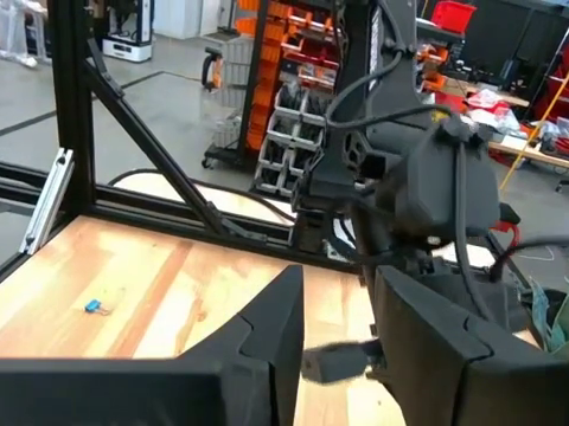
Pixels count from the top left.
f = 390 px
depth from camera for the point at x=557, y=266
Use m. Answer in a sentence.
The point at x=557, y=266 sits 2.56 metres from the camera.
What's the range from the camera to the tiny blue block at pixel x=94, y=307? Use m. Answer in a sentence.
The tiny blue block at pixel x=94, y=307 is at a depth of 0.45 metres.
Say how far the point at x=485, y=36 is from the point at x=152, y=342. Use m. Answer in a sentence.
The Euclidean distance from the point at x=485, y=36 to the point at x=152, y=342 measures 4.68 metres.
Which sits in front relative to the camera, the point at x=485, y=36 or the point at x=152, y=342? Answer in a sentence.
In this photo, of the point at x=485, y=36 and the point at x=152, y=342, the one closer to the camera is the point at x=152, y=342.
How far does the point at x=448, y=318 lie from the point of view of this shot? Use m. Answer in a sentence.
The point at x=448, y=318 has a depth from the camera of 0.07 metres.
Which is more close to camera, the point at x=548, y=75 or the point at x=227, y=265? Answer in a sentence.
Out of the point at x=548, y=75 and the point at x=227, y=265, closest to the camera is the point at x=227, y=265.
